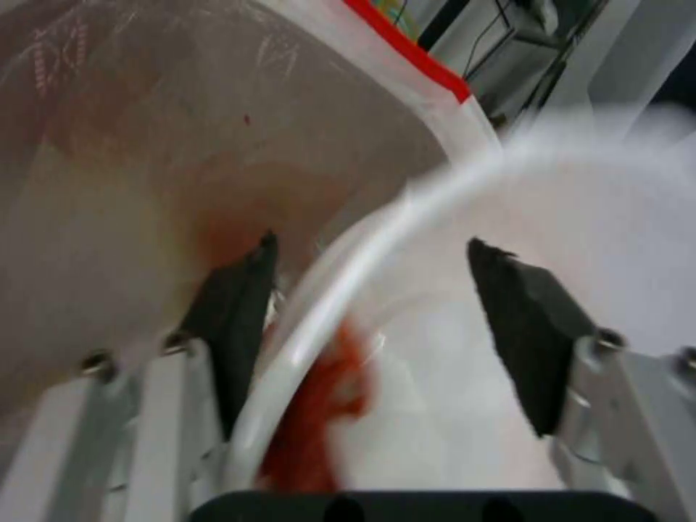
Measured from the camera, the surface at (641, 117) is four feet away.
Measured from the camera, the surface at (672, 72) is three feet away.
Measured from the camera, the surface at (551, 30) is six feet away.
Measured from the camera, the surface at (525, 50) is six feet away.
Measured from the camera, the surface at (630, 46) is four feet away.
